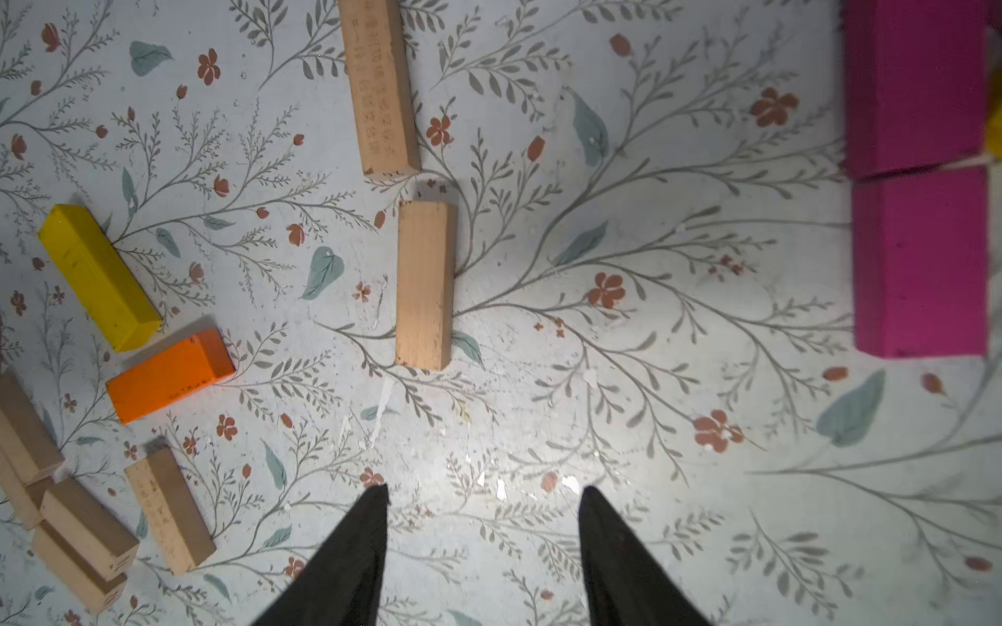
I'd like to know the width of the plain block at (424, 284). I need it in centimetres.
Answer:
~3 cm
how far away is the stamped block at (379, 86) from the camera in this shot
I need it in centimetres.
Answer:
~16 cm
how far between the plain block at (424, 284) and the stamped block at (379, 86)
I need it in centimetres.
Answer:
~9 cm
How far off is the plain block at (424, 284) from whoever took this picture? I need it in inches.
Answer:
~7 in
